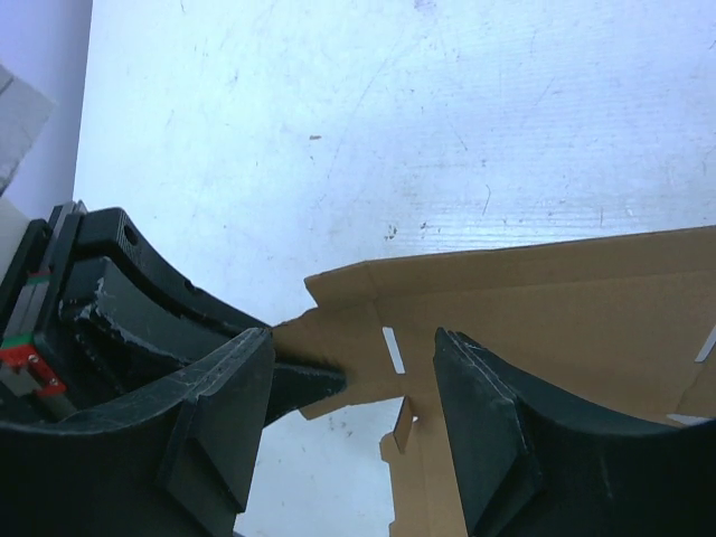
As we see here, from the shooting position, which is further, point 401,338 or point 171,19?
point 171,19

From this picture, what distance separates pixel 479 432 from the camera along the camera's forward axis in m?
0.103

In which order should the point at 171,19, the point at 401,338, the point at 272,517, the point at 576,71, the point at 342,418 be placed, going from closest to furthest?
the point at 401,338, the point at 576,71, the point at 342,418, the point at 272,517, the point at 171,19

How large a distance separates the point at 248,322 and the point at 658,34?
0.271 metres

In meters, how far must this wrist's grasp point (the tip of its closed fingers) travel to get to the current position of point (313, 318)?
0.025

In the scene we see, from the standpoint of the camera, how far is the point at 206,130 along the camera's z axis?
0.441 metres

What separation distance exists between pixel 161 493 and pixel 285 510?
326 mm

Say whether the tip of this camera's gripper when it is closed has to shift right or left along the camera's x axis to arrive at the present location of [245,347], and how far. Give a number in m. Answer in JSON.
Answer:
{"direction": "left", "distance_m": 0.028}

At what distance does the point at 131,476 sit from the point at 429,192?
27.5 cm

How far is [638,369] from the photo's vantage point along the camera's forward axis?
187 mm

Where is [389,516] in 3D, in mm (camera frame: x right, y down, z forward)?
(24, 174, 305)

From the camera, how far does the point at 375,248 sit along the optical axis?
32.9 centimetres

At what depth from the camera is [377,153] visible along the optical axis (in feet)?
1.097

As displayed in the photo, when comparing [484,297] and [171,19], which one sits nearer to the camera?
[484,297]

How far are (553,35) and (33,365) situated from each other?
313mm

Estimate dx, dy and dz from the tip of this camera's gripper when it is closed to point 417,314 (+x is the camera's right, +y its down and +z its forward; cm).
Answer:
(2.7, 0.0, 2.2)

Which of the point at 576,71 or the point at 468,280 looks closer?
the point at 468,280

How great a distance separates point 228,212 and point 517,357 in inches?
12.12

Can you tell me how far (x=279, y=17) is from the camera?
0.401 metres

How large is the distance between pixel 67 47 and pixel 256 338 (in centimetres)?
66.6

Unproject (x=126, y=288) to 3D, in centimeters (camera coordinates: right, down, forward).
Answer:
(-6.8, 0.6, 13.1)

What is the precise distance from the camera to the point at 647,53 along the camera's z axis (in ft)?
0.809

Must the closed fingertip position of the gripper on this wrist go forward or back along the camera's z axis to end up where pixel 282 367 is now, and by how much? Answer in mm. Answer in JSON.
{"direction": "forward", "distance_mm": 29}

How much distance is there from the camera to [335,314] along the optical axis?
6.69 inches

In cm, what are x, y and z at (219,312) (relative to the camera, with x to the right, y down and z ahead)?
(-5.3, 1.8, 17.1)

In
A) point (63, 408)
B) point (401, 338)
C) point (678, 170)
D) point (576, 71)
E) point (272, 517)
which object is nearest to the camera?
point (63, 408)

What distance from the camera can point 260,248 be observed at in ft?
1.277
